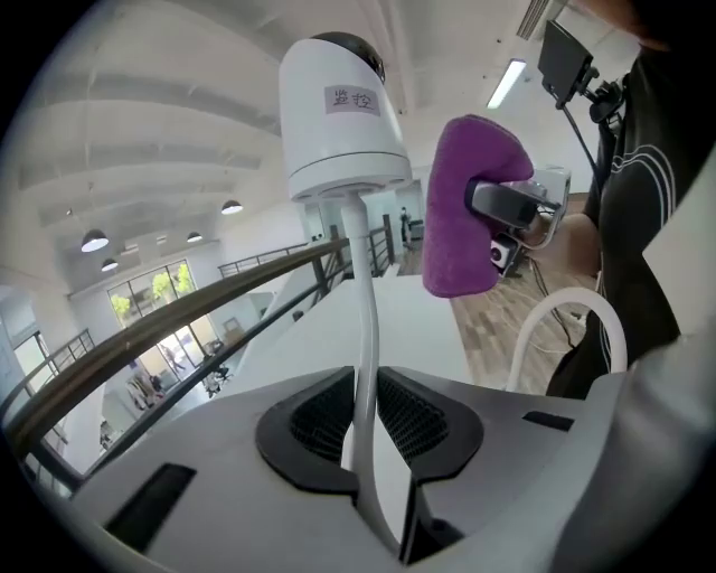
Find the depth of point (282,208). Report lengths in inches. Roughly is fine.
That's 184 in.
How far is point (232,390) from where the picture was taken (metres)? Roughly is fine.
0.40 m or so.
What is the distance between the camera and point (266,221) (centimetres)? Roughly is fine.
Close to 499 cm.
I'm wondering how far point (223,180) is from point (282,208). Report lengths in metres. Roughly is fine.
About 2.11 m, straight-line.
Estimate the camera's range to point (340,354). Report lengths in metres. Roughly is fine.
Point (340,354) sits about 0.52 m away.
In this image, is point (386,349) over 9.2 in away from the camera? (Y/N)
Y
